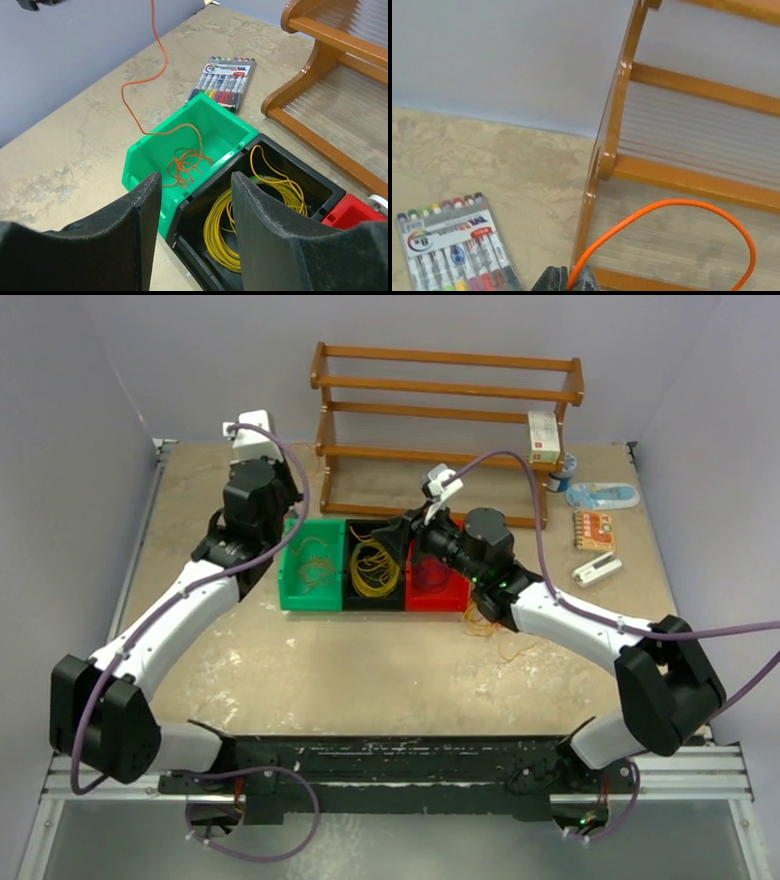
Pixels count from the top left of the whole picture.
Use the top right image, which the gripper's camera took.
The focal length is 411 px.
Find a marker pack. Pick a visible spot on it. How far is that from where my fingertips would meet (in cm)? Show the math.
Where the fingertips would meet: pixel (571, 275), depth ~ 14.8 cm
Marker pack: pixel (458, 260), depth ~ 42.2 cm
Forward = object depth - fingertip depth = 42.2 - 14.8 = 27.4 cm
Right of the fingertips ~ -13.1 cm
Down from the fingertips ~ 3.1 cm
Total distance = sqrt(forward**2 + right**2 + down**2) = sqrt(27.4**2 + (-13.1)**2 + 3.1**2) = 30.5 cm
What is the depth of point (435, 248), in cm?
42.5
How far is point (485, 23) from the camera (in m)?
0.437
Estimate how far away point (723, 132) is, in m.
0.469
